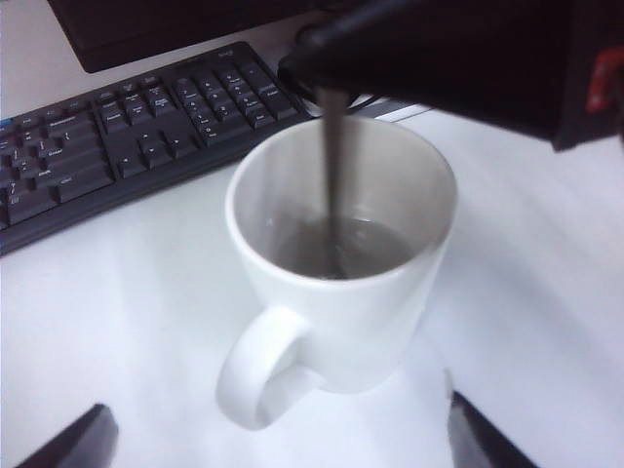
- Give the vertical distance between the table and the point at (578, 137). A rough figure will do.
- 0.16 m
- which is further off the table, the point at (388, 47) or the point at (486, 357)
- the point at (388, 47)
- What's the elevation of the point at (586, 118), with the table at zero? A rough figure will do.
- 0.16 m
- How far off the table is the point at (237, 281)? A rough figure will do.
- 0.00 m
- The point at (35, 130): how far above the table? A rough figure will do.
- 0.02 m
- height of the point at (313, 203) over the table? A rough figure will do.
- 0.08 m
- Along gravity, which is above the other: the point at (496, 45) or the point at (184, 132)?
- the point at (496, 45)
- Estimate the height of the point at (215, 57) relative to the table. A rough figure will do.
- 0.02 m
